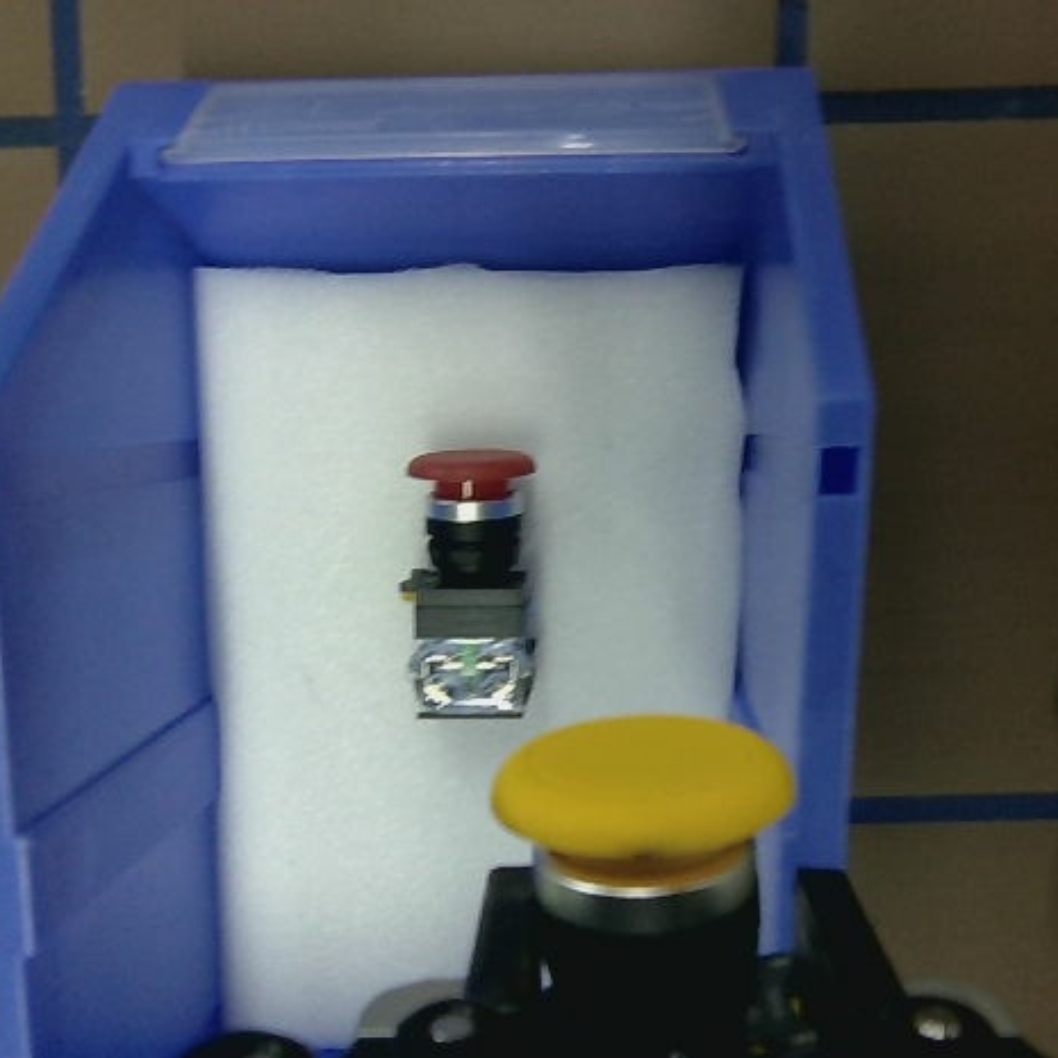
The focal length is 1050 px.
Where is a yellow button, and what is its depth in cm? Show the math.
Pixel: (622, 786)
Opposite edges: (494, 792), (792, 781)
Apparent size = sqrt((792 - 494)^2 + (792 - 781)^2) = 298 px
Real size: about 4.6 cm
Depth = focal length * real size / apparent size = 1050 * 4.6 / 298 = 16.2 cm
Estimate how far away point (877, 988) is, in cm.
12.1
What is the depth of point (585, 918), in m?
0.148
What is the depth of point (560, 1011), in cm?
14.7
